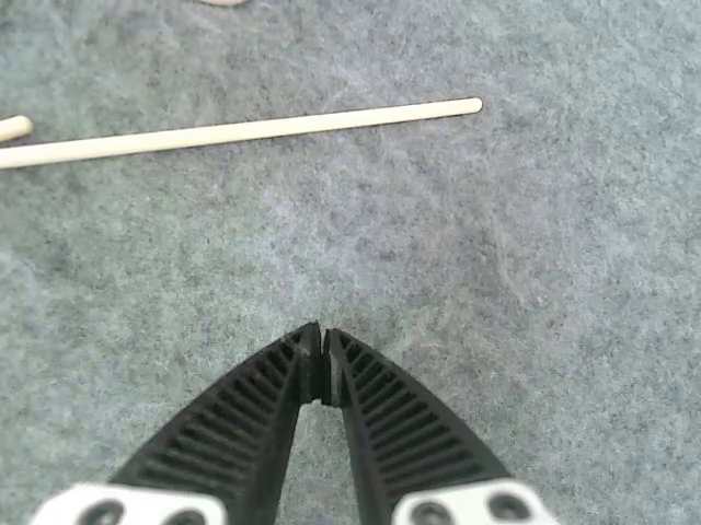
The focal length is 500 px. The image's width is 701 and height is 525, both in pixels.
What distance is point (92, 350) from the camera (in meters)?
0.146

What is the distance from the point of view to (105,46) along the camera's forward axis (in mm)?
168

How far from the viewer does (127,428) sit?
0.144 m

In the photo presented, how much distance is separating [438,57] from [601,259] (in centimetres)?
10.7

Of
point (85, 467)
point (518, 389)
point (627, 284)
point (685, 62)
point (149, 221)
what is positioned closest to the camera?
point (85, 467)

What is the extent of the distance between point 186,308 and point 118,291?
2.1 cm

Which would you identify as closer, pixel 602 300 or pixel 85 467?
pixel 85 467

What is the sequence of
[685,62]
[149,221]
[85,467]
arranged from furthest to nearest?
[685,62], [149,221], [85,467]

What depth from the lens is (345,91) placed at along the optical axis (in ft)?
0.621

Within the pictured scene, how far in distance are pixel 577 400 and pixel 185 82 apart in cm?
18.3

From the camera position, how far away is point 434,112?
19.7 cm

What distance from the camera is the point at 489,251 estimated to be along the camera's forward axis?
190mm

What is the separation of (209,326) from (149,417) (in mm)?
31

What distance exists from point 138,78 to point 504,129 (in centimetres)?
14.0

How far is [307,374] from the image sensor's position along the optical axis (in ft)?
0.399

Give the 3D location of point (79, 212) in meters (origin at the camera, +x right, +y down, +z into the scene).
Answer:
(-0.082, -0.014, 0.154)

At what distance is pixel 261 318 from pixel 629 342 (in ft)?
0.479

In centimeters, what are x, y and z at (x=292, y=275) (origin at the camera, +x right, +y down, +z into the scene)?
(-1.8, 0.6, 16.8)

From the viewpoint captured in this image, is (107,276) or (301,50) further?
(301,50)

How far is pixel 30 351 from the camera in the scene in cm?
14.2

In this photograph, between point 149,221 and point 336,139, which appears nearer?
point 149,221

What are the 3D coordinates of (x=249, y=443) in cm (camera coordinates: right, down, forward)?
(-1.8, 3.4, 9.1)

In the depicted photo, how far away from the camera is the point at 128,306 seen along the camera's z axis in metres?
0.152
